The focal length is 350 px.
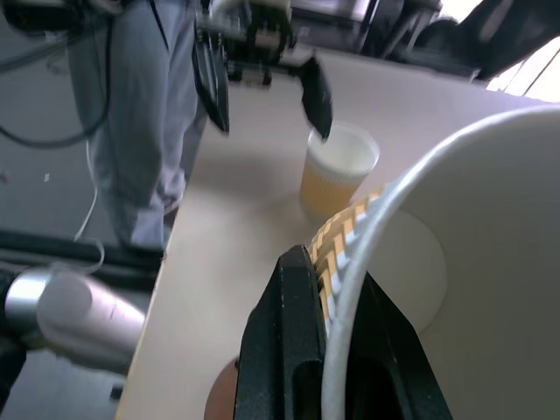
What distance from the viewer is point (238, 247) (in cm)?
35.8

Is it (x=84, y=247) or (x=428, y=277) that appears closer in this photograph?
(x=428, y=277)

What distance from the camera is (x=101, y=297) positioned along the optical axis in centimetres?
42.7

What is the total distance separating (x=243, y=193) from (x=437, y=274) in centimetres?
29.4

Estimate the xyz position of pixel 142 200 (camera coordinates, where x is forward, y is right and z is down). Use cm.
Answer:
(85.3, -32.9, -2.7)

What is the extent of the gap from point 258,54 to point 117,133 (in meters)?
0.53

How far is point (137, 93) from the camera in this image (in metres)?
0.63

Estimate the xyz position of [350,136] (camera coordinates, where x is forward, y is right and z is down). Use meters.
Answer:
(0.359, 0.078, -0.079)

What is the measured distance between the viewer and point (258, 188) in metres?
0.41

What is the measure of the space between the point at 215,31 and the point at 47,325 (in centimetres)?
35.4

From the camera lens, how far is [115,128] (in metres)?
0.68

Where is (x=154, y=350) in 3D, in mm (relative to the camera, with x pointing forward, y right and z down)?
(280, -98, 113)

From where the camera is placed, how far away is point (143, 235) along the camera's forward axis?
929 mm

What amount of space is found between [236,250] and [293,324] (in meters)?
0.30

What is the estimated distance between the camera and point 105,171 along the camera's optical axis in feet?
2.52

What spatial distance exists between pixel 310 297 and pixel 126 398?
0.25 m

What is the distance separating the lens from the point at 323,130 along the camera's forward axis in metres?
0.25

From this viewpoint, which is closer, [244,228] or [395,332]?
[395,332]

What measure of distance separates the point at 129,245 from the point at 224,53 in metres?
0.81

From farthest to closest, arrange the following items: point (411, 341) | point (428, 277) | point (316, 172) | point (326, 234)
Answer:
point (316, 172) → point (428, 277) → point (326, 234) → point (411, 341)

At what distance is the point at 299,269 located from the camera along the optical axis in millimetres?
73

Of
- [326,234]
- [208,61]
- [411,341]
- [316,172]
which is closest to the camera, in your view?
[411,341]

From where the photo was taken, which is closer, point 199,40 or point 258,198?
point 199,40
